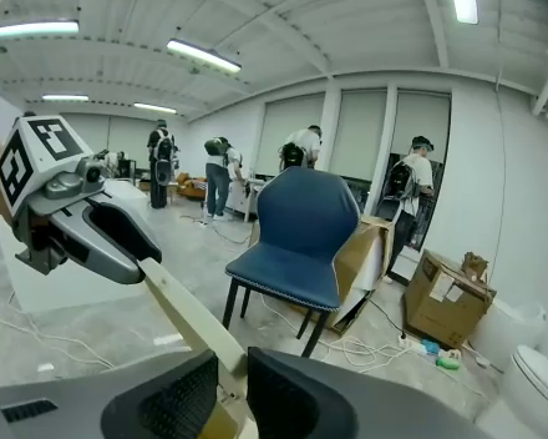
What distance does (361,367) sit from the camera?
778 millimetres

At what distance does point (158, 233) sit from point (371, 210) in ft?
9.338

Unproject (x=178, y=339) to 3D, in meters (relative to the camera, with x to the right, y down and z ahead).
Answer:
(-0.422, 0.543, 0.672)

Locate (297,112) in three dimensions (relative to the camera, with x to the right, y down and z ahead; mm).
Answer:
(491, -2052, 3592)

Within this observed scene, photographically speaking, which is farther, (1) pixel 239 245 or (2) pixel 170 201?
(2) pixel 170 201

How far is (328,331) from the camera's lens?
1.020 metres

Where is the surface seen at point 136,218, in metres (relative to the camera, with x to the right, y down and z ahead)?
(-0.163, -0.007, 0.191)

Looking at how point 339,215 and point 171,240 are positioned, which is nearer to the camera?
point 339,215

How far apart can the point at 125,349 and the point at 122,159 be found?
254.51 inches

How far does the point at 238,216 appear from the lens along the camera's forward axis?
395.6 centimetres

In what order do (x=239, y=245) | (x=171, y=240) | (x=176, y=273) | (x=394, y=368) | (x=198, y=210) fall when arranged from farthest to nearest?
(x=198, y=210) > (x=239, y=245) > (x=171, y=240) > (x=176, y=273) > (x=394, y=368)

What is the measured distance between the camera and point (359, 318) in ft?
4.028

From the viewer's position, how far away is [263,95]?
13.086 ft

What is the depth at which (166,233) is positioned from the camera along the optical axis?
6.566 feet

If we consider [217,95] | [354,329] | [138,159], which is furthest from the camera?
[138,159]

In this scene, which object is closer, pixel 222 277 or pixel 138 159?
pixel 222 277

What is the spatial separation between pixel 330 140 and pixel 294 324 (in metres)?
2.960

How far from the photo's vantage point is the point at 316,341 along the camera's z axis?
21.47 inches

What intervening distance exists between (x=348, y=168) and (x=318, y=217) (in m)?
2.489

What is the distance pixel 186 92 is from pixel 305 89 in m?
3.094

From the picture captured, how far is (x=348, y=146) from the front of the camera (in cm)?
302.4

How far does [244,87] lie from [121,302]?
460.8 cm

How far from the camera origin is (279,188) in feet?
2.998
